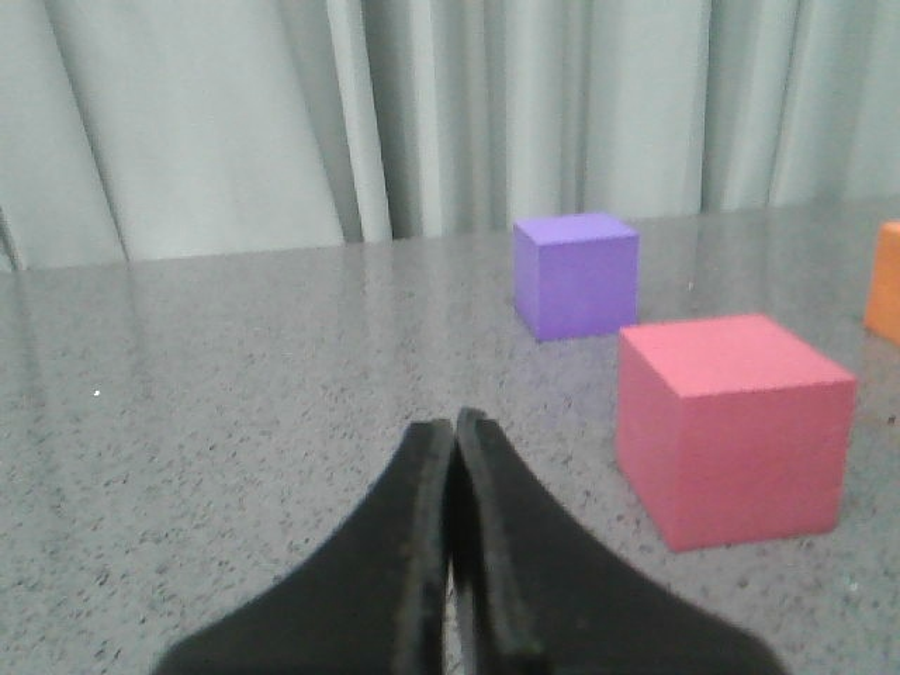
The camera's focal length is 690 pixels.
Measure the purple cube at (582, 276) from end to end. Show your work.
Physical span ≈ 7.8 cm
Opposite edges: (514, 278), (635, 275)
Span in pixels = sqrt((635 - 514)^2 + (278 - 275)^2) = 121 px
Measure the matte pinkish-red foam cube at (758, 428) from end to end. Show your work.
Physical span ≈ 8.6 cm
Opposite edges: (616, 442), (851, 419)
Span in pixels = sqrt((851 - 616)^2 + (442 - 419)^2) = 236 px
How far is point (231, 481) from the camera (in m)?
0.292
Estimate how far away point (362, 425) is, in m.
0.331
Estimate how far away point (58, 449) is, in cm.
32.6
